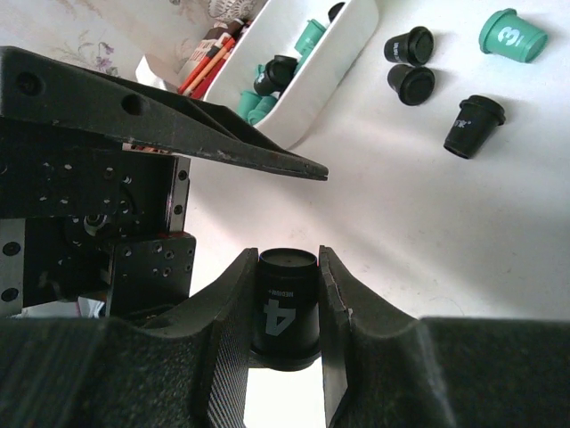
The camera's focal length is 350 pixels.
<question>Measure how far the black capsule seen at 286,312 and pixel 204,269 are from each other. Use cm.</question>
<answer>32.8 centimetres.</answer>
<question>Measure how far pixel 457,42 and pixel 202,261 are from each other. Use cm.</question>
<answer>37.2 centimetres.</answer>
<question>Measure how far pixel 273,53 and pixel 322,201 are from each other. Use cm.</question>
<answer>26.9 centimetres.</answer>
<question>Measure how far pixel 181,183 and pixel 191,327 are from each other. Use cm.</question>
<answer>13.5 centimetres.</answer>
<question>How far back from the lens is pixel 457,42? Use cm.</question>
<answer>34.2 centimetres.</answer>
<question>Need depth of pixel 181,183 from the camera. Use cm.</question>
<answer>19.1 centimetres.</answer>
